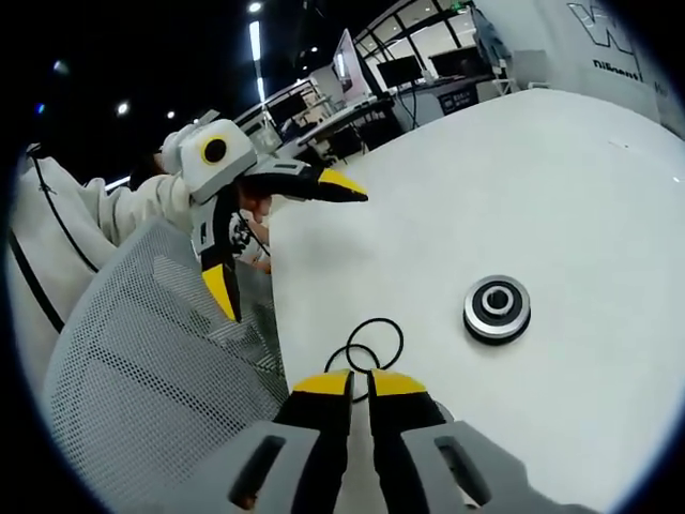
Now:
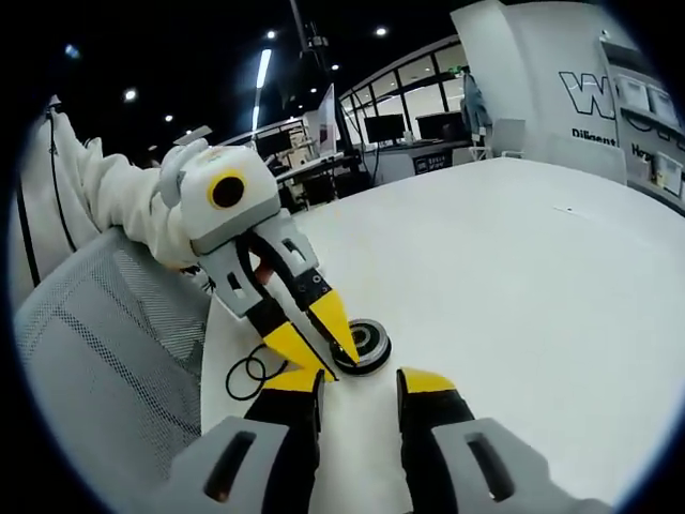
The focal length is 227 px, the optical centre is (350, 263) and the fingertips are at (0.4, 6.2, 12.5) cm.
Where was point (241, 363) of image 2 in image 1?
[340, 353]
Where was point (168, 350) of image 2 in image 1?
[226, 347]
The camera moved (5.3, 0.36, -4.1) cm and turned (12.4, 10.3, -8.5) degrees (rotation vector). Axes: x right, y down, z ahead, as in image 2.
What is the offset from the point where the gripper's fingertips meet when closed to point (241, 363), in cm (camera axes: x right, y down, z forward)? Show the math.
In image 1: (340, 353)
Lens distortion: too large to triangulate
Depth ≈ 17.7 cm
Right of the camera ≈ -10.1 cm
Down from the camera ≈ 9.2 cm
From the fingertips = (right, down, depth) − fingertips = (-10.1, 9.2, 17.7) − (0.4, 6.2, 12.5) = (-10.5, 3.0, 5.2) cm
Between the fingers? no
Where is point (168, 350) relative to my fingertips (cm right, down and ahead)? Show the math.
In image 1: (226, 347)
Lens distortion: too large to triangulate
Depth ≈ 17.8 cm
Right of the camera ≈ -20.4 cm
Down from the camera ≈ 9.7 cm
From the fingertips = (right, down, depth) − fingertips = (-20.4, 9.7, 17.8) − (0.4, 6.2, 12.5) = (-20.8, 3.5, 5.3) cm
Between the fingers? no
